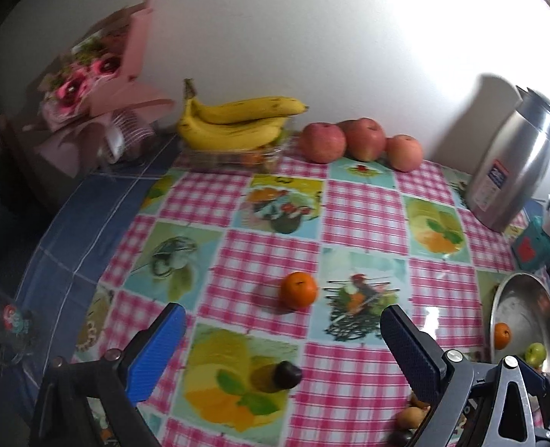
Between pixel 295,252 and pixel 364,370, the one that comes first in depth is pixel 364,370.
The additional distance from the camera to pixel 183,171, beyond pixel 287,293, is 6.9 inches.
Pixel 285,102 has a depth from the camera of 13.7 inches.
